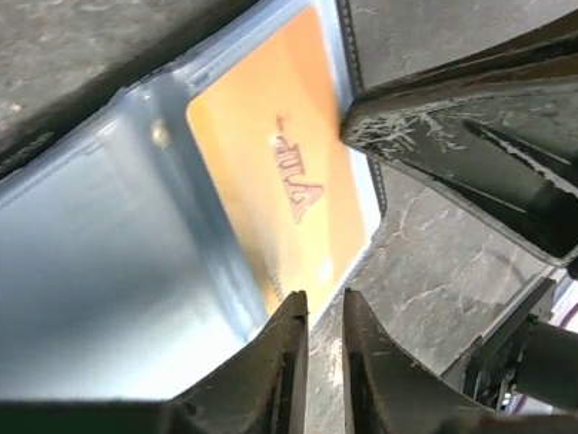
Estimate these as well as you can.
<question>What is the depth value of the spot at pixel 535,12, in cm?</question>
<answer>31.5cm</answer>
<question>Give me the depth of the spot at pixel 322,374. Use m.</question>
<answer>0.221m</answer>
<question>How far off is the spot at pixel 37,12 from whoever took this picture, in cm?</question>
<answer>10.5cm</answer>
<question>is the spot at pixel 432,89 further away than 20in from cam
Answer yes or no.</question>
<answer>no</answer>
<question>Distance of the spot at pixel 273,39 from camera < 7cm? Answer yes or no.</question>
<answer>no</answer>
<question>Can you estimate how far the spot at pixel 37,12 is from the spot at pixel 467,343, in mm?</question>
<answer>333mm</answer>
